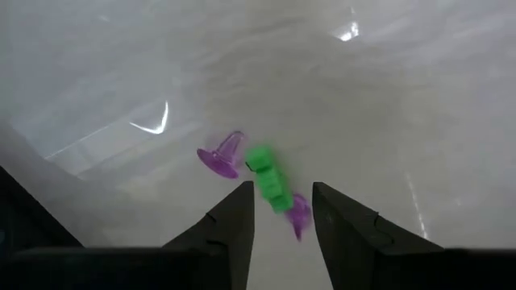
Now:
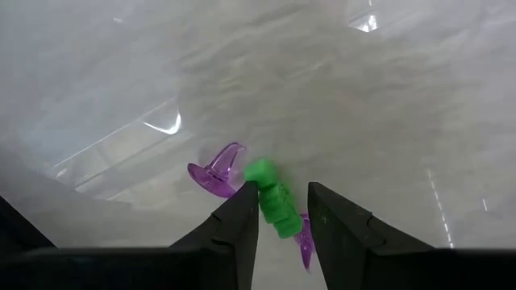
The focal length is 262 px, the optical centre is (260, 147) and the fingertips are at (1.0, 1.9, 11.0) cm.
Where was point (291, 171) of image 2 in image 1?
[285, 157]
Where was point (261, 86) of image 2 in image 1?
[261, 84]
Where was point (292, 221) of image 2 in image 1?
[285, 198]
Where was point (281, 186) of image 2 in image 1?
[276, 168]
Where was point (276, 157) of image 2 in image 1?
[273, 145]
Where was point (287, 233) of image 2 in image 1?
[280, 207]
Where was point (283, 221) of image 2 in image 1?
[277, 197]
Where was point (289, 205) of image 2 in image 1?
[283, 185]
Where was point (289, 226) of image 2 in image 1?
[282, 202]
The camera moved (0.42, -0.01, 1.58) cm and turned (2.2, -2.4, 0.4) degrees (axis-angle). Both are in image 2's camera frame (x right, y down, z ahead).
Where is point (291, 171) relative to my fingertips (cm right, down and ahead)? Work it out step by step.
Same point in image 1: (285, 157)
Lens distortion: small
Without the rotation = (285, 157) rotated by (-2.2, 2.4, -0.4) degrees = (296, 167)
Shift in x = 296 − 291 = 5 px, too small to triangulate
Depth by eye ≈ 11.4 cm
Right of the camera = (x − centre x) × depth ÷ focal length = (291 − 260) × 11.4 ÷ 262 = 1.3 cm
Down from the camera = (y − centre y) × depth ÷ focal length = (171 − 147) × 11.4 ÷ 262 = 1.0 cm
Offset = (right, down, depth) − fingertips = (1.3, 1.0, 11.4) − (1.0, 1.9, 11.0) = (0.3, -0.9, 0.4) cm
Would closing now pinch that exact spot? maybe
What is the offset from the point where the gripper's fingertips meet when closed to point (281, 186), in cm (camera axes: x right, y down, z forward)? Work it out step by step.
Same point in image 1: (276, 168)
Lens distortion: small
Without the rotation = (276, 168) rotated by (-2.2, 2.4, -0.4) degrees = (287, 178)
Shift in y = 178 − 186 = -8 px, too small to triangulate
Depth by eye ≈ 11.2 cm
Right of the camera = (x − centre x) × depth ÷ focal length = (281 − 260) × 11.2 ÷ 262 = 0.9 cm
Down from the camera = (y − centre y) × depth ÷ focal length = (186 − 147) × 11.2 ÷ 262 = 1.7 cm
Offset = (right, down, depth) − fingertips = (0.9, 1.7, 11.2) − (1.0, 1.9, 11.0) = (-0.1, -0.2, 0.2) cm
Would closing now pinch that exact spot? yes
